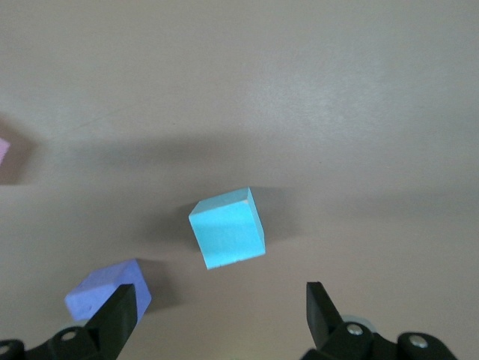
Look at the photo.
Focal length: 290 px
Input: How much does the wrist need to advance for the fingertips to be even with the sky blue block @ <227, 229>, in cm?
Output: Around 12.3 cm to go.
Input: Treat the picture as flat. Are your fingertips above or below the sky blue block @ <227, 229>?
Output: The fingertips appear below the sky blue block @ <227, 229> in the picture.
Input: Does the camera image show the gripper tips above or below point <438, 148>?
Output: The gripper tips appear below point <438, 148> in the camera image.
